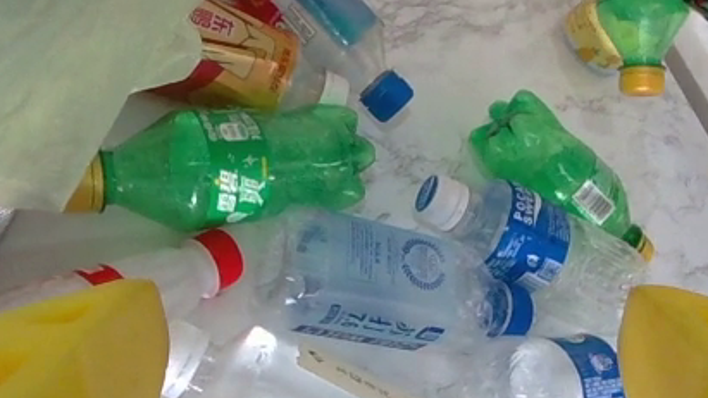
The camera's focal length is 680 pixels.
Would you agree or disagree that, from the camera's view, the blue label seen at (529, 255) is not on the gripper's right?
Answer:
disagree
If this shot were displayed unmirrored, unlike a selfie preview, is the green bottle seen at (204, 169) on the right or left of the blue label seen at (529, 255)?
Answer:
left
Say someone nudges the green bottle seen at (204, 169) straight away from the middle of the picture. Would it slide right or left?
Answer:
left
